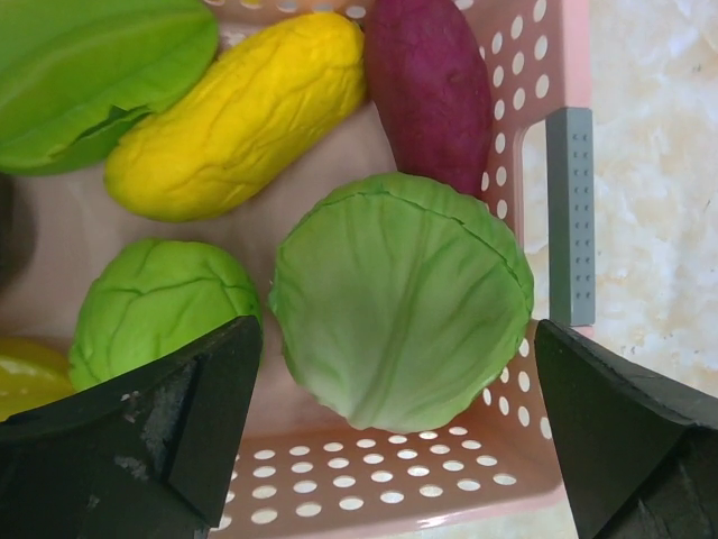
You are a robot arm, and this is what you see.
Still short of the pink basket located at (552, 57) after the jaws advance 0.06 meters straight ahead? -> Yes
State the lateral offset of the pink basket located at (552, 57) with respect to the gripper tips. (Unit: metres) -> 0.058 meters to the right
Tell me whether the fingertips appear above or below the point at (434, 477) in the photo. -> Above
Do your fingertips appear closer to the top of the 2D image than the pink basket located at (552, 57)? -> No
